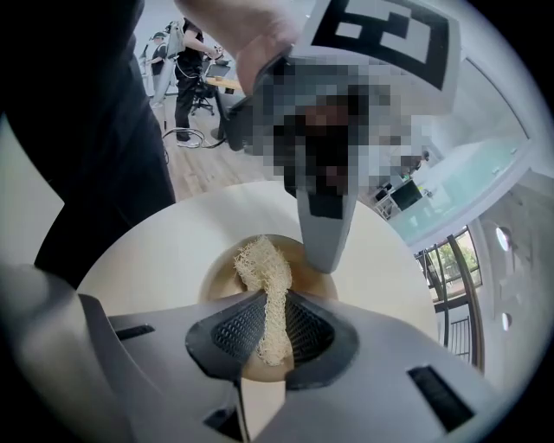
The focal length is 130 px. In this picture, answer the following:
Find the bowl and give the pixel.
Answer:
(218, 271)

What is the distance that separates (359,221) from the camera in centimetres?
29.8

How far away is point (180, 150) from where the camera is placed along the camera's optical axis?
114.9 cm

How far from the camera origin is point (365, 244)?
0.846 feet

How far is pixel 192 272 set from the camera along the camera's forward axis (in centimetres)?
12.1

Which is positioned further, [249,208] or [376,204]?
[376,204]

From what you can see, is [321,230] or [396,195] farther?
[396,195]

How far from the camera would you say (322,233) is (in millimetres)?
107

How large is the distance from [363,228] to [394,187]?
2817 mm

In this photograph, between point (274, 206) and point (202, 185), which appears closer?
point (274, 206)

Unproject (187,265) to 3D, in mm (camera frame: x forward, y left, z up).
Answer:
(123, 98, -45)

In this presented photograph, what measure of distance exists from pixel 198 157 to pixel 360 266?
162.7cm

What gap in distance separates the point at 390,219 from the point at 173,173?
10.379 feet

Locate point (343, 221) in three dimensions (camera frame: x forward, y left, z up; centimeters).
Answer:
(9.6, -5.1, 0.2)

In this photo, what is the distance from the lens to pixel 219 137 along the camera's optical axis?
1419mm

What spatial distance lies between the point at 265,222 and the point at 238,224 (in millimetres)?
39

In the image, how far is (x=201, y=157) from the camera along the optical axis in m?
1.21

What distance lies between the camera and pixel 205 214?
0.16m
